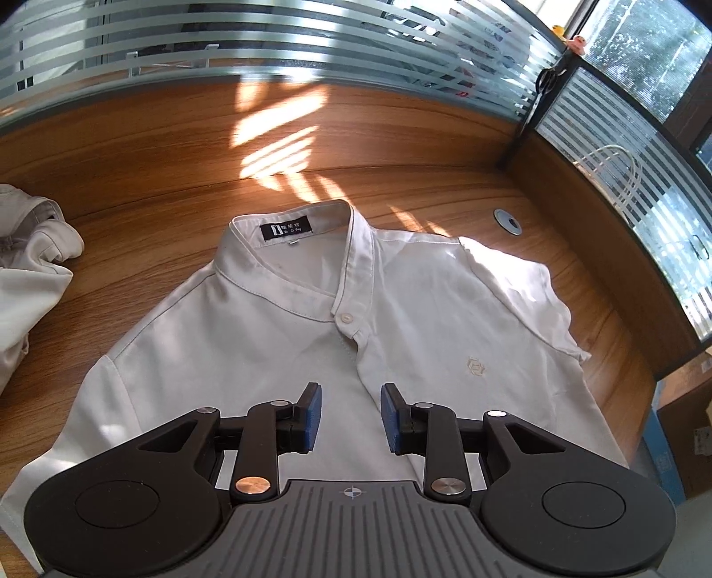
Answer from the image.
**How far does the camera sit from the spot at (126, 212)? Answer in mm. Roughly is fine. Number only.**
288

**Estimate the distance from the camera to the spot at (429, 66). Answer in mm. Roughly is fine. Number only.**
359

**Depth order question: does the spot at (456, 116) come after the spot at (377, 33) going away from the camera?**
yes

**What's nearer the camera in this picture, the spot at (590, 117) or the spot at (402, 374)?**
spot at (402, 374)

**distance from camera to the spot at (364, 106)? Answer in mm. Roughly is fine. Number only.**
370

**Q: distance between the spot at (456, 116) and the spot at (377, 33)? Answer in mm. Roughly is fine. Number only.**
231

